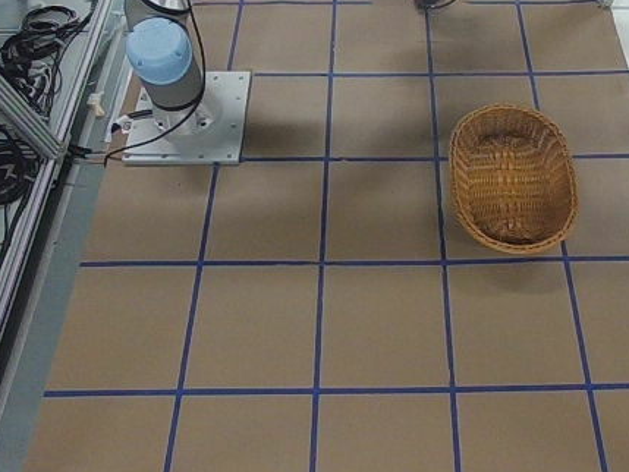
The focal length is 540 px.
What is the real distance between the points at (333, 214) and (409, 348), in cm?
30.9
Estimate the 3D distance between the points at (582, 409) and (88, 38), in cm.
228.7
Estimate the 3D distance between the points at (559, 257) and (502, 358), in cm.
23.4
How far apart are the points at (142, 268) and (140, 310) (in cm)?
8.3
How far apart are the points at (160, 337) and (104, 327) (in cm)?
10.8
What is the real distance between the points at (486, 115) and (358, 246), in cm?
39.6
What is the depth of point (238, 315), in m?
1.01
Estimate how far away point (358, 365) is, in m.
0.97
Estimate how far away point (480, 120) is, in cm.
116.9
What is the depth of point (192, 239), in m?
1.09
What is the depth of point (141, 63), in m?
1.02
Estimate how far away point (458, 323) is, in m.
1.00
